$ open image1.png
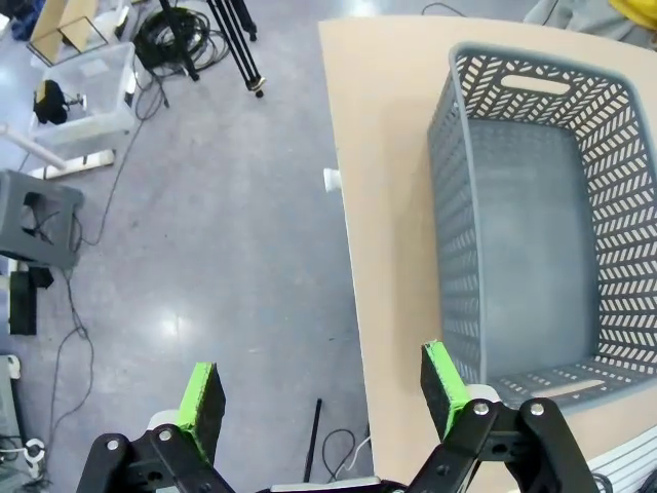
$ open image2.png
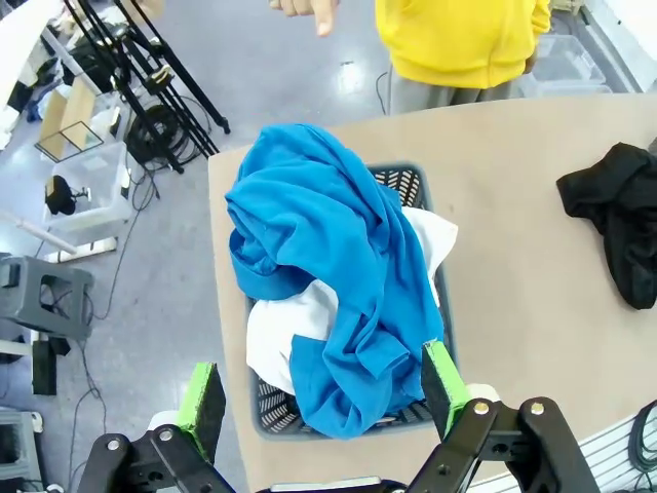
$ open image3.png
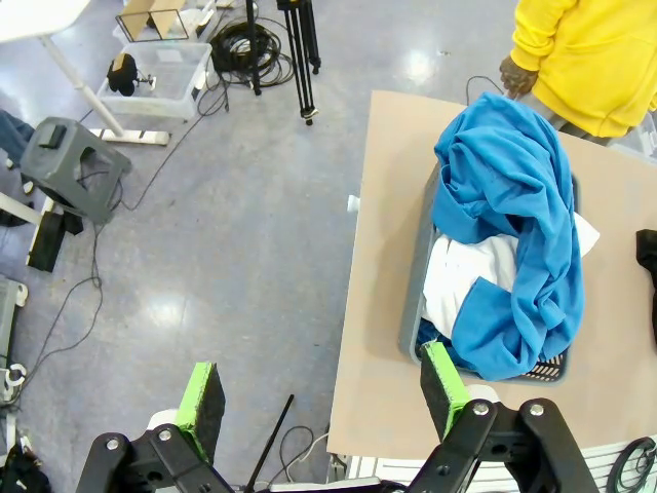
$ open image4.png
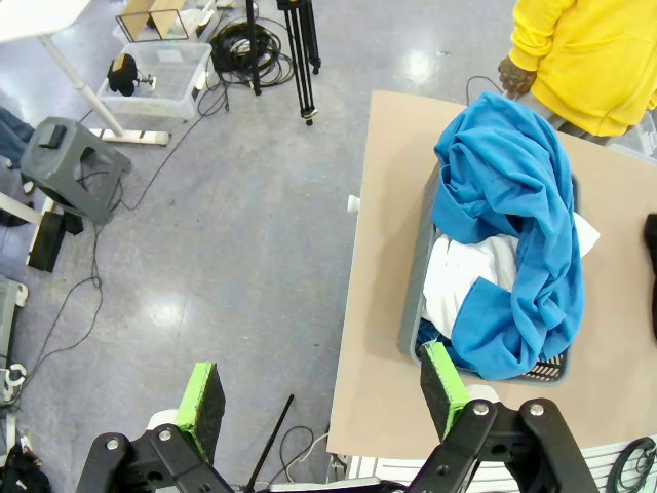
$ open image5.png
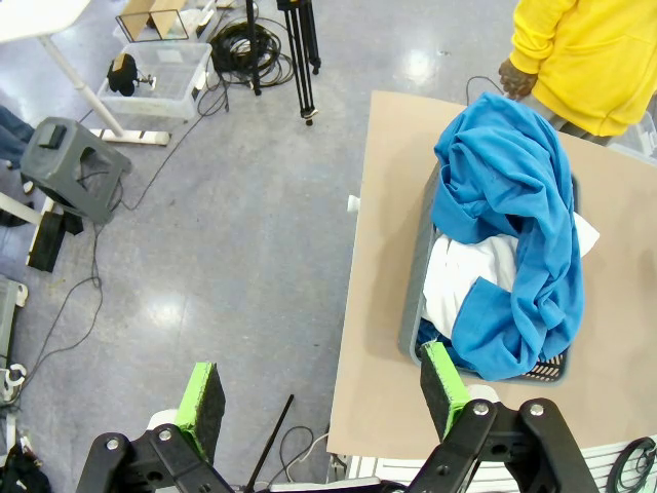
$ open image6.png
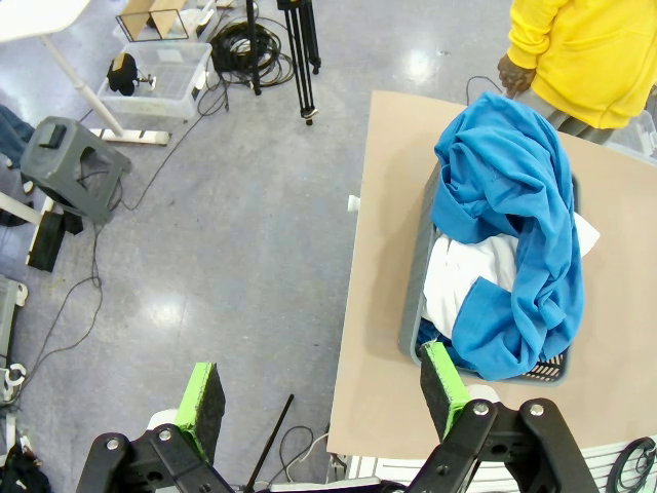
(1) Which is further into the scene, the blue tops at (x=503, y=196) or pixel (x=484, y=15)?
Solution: Pixel (x=484, y=15)
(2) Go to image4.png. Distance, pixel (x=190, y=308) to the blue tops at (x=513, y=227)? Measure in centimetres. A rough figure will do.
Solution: 126 centimetres
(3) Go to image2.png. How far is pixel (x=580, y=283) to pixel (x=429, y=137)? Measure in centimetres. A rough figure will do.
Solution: 34 centimetres
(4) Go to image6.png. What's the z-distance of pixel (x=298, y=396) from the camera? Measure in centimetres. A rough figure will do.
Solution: 131 centimetres
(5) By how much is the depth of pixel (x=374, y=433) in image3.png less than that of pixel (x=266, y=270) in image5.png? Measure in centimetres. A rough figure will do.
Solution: 93 centimetres
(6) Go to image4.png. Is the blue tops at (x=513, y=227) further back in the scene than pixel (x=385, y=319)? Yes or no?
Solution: No
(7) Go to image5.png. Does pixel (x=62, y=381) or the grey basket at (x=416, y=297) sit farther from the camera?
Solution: Pixel (x=62, y=381)
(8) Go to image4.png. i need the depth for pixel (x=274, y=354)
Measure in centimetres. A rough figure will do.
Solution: 135 centimetres
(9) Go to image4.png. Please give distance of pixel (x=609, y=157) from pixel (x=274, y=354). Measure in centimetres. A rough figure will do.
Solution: 123 centimetres
